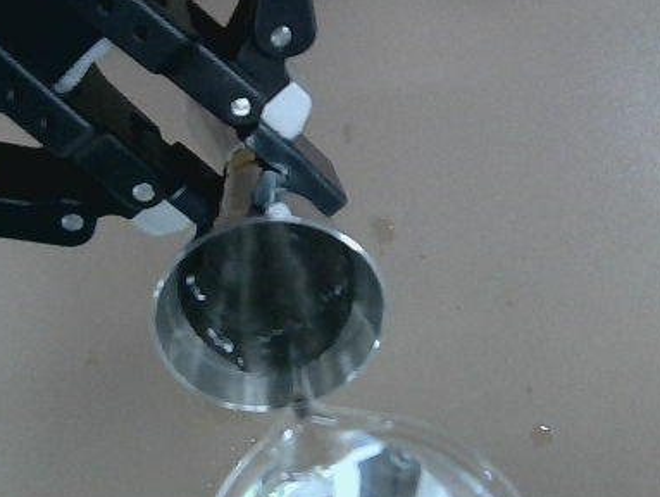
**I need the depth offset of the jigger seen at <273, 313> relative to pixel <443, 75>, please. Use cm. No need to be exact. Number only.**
-19

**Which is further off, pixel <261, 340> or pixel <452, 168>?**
pixel <452, 168>

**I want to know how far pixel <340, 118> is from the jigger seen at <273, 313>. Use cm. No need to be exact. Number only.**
21

